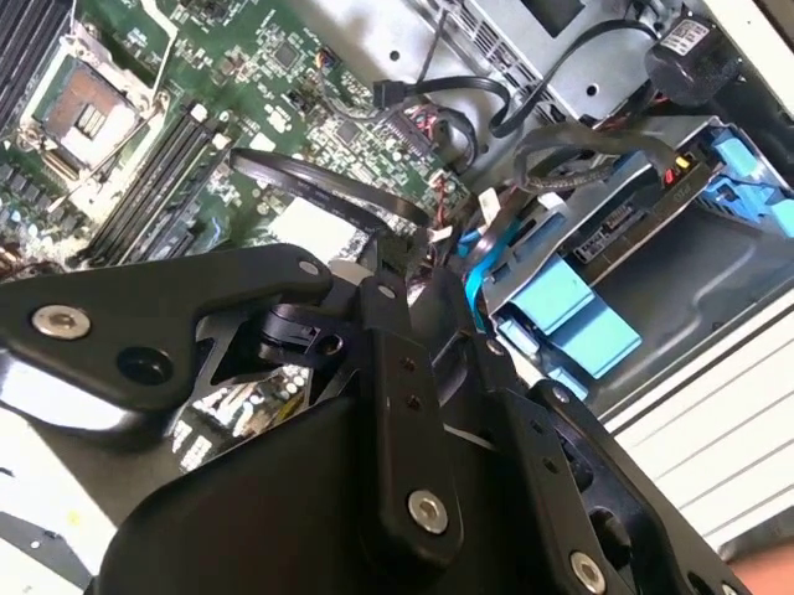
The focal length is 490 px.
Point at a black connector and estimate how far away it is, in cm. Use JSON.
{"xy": [390, 93], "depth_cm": 28.3}
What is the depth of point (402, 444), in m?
0.07
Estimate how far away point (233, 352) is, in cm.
10.1
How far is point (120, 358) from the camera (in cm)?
6.6
